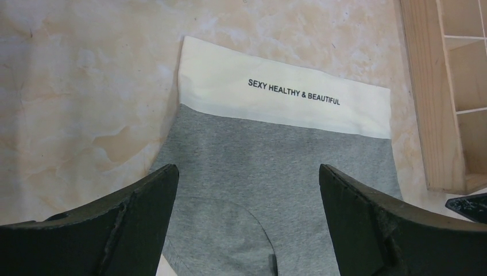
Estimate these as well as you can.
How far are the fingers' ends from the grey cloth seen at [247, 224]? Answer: 132 mm in a straight line.
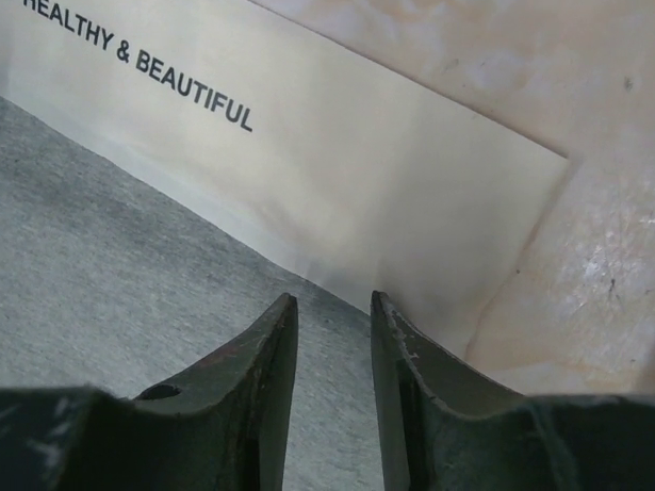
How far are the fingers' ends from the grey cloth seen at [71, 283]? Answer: 125 mm in a straight line.
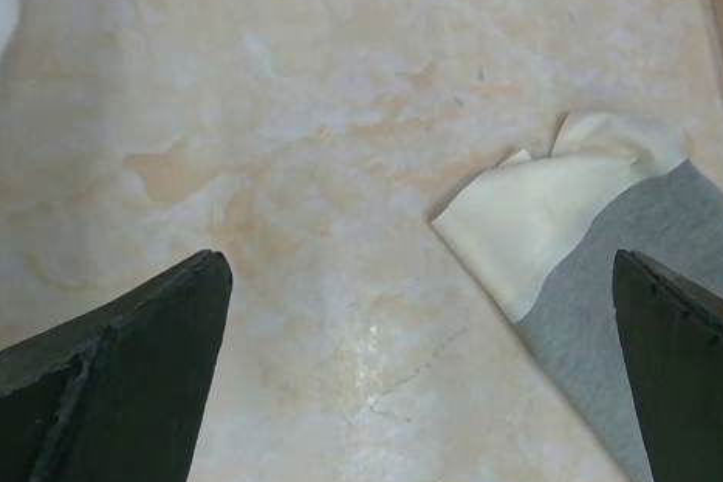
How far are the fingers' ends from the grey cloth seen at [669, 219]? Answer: 341 mm in a straight line.
